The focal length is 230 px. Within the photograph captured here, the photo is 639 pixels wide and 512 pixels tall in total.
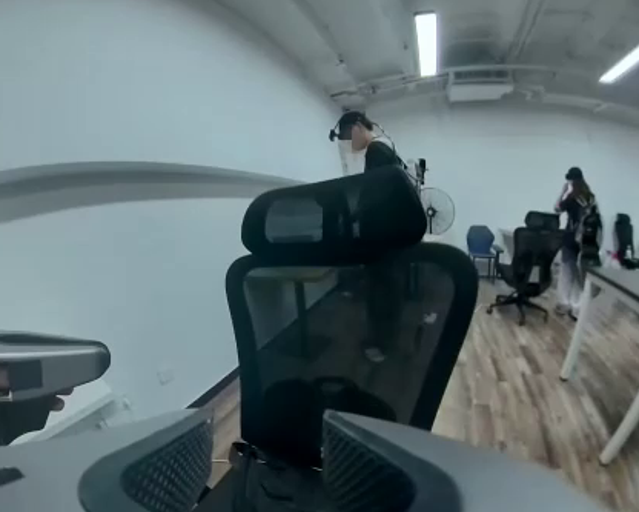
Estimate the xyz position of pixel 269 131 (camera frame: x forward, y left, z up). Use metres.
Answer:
(1.846, 0.373, 1.051)

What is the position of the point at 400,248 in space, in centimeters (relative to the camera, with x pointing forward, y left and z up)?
(40.8, -13.9, 1.5)

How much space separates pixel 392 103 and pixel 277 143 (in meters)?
2.78

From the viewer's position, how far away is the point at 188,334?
111.3cm

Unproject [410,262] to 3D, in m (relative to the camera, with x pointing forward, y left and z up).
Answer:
(0.407, -0.159, -0.008)

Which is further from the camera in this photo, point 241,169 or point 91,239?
point 241,169

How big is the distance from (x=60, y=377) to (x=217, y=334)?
1410 millimetres

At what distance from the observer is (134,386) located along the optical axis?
2.499 ft

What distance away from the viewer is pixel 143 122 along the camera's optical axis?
2.821 feet

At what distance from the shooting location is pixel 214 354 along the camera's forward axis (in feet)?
4.17

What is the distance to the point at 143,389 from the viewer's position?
80.3 cm

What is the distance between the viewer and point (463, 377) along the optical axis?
132.8cm

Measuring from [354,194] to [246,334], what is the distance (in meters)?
0.38

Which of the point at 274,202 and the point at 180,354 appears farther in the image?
the point at 180,354

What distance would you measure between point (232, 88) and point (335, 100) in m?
2.56

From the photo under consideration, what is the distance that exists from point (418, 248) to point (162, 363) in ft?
4.10

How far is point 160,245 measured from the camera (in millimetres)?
1027

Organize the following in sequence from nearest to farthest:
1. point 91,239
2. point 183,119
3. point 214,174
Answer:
point 91,239, point 183,119, point 214,174

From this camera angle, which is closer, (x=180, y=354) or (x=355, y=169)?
(x=180, y=354)

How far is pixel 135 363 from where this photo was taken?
79.9 centimetres

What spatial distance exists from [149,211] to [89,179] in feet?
1.09

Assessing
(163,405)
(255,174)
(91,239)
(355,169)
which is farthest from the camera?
(355,169)

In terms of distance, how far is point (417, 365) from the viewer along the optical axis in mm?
389
